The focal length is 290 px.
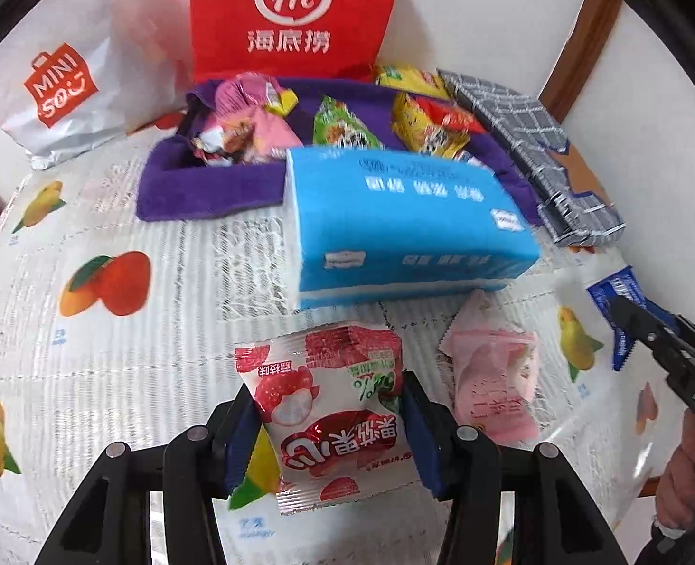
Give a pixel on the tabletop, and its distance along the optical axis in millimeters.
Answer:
(99,352), 125 millimeters

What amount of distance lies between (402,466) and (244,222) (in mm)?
179

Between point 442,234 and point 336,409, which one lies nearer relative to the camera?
point 336,409

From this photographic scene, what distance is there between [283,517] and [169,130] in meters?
0.371

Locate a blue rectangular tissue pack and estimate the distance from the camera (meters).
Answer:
(403, 225), 0.139 meters

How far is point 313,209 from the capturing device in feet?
0.438

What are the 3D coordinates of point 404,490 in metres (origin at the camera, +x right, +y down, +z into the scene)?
(0.031, 0.105, 0.119)

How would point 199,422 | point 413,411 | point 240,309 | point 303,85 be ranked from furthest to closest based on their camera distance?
point 303,85 → point 240,309 → point 199,422 → point 413,411

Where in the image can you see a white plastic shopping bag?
[70,82]

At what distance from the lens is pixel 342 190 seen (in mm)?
143

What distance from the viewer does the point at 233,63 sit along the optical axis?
258mm

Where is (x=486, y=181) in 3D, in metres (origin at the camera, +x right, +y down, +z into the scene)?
(0.099, -0.073, 0.183)

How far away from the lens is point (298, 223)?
130mm

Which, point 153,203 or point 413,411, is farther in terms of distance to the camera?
point 153,203

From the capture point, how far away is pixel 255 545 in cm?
9.1

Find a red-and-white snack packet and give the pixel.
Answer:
(331, 414)

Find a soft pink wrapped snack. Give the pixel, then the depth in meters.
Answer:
(493, 381), 0.135 meters

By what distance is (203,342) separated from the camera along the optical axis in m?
0.147

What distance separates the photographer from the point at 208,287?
165 millimetres

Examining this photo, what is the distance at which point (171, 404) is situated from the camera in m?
0.123

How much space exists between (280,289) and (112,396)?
4.83 inches

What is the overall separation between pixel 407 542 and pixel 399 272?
0.477 ft
